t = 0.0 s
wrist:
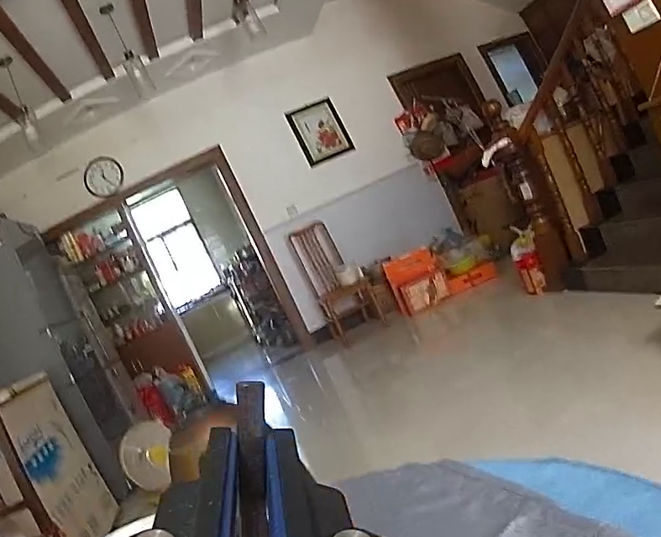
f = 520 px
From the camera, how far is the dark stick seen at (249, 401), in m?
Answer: Approximately 0.12 metres.
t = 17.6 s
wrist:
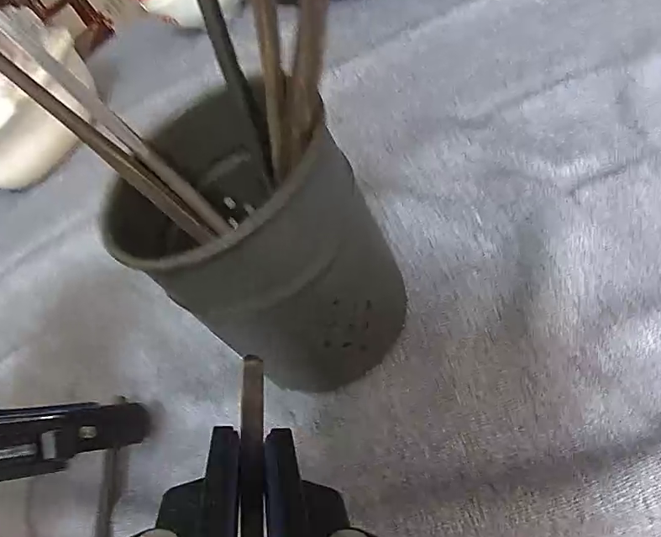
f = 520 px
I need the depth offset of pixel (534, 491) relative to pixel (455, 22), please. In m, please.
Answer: Approximately -0.16 metres.
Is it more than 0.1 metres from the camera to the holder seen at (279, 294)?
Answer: Yes.
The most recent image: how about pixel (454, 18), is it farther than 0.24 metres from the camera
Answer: Yes.
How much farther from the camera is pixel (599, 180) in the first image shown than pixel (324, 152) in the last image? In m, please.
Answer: 2.84 metres.
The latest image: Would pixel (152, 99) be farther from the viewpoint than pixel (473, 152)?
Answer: Yes.
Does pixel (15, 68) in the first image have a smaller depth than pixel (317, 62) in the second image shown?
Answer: No.
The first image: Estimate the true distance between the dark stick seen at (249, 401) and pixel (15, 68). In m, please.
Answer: Approximately 3.59 metres.
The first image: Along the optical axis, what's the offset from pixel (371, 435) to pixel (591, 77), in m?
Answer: Approximately 0.75 metres.
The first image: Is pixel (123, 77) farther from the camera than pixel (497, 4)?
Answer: No.
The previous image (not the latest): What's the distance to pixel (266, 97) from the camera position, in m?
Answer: Approximately 4.65 metres.
